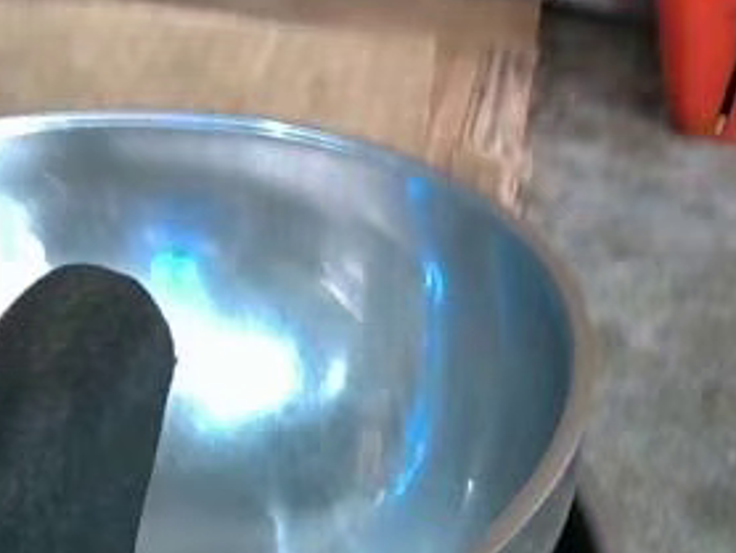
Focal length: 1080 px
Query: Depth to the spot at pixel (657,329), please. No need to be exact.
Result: 12 inches.
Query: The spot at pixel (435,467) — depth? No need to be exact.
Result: Somewhere near 8 inches.
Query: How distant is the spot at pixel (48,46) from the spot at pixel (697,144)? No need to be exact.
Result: The distance is about 9 inches.
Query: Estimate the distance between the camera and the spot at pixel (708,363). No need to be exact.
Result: 11 inches, roughly.
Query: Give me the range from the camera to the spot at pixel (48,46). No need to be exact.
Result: Estimated at 15 inches.
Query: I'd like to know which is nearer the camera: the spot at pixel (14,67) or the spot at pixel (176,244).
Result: The spot at pixel (176,244) is nearer.
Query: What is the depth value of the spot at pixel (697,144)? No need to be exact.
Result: Around 15 inches.
